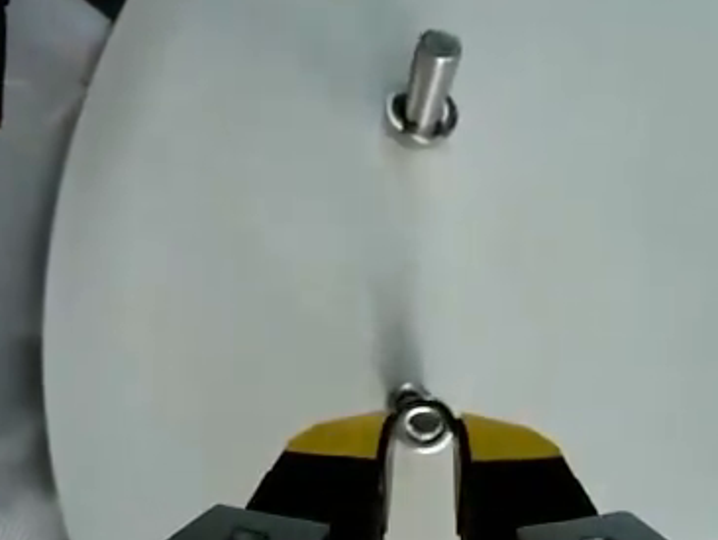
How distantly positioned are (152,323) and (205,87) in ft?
0.447

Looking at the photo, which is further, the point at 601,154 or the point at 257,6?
the point at 257,6

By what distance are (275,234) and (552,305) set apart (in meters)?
0.140

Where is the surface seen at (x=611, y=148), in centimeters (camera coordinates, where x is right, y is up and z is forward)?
(15.0, 7.2, 20.9)

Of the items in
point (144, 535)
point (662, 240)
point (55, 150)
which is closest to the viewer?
point (144, 535)

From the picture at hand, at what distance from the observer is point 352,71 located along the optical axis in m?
0.219

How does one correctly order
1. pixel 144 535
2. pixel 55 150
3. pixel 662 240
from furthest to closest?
1. pixel 55 150
2. pixel 662 240
3. pixel 144 535

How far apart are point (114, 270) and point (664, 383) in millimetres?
304

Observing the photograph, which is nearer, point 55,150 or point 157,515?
point 157,515

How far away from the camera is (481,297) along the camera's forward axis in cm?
19.1

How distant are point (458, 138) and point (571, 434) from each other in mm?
166

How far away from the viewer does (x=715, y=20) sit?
24.6cm

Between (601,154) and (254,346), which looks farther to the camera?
(601,154)

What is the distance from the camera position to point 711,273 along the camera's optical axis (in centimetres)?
19.1

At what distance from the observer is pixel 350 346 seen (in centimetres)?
18.7

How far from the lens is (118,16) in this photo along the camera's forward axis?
0.776 feet

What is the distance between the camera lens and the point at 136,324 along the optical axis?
0.189m

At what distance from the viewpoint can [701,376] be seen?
0.585 feet

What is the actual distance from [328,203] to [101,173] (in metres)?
0.141

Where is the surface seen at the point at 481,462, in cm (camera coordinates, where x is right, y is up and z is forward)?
(2.5, -4.2, 8.0)

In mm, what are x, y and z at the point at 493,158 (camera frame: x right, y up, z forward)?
(71, 59, 207)

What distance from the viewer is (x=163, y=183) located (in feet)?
0.671

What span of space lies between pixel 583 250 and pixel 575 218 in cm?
1.8
